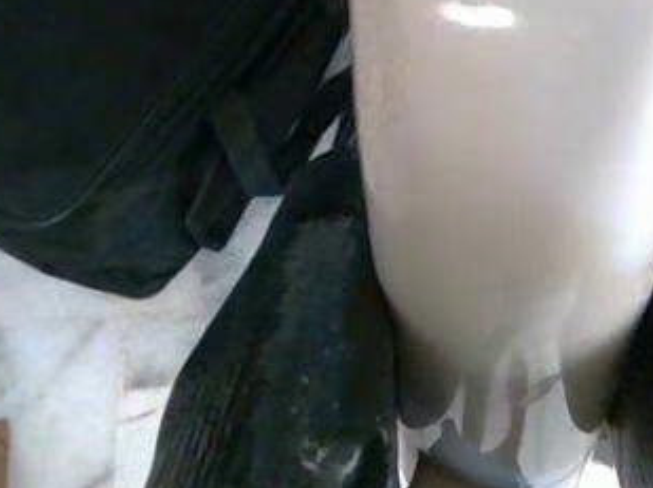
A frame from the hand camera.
Based on this photo, what's the distance between the spot at (x=618, y=153) and the spot at (x=100, y=372)?
1: 0.79 meters
2: 1.50 meters
1
Depth estimate for the spot at (x=334, y=290), please.
1: 0.09 meters
2: 0.06 meters
2
Depth reading at the spot at (x=102, y=113)?
1: 0.62 meters
2: 0.99 meters
1
Compute the depth of the spot at (x=100, y=372) in camera coordinates.
1: 0.80 meters
2: 1.61 meters
1
How much more remote from the camera is the spot at (x=94, y=286) than the spot at (x=618, y=153)?
1: 0.76 meters
2: 0.23 meters
3: 0.41 meters
1
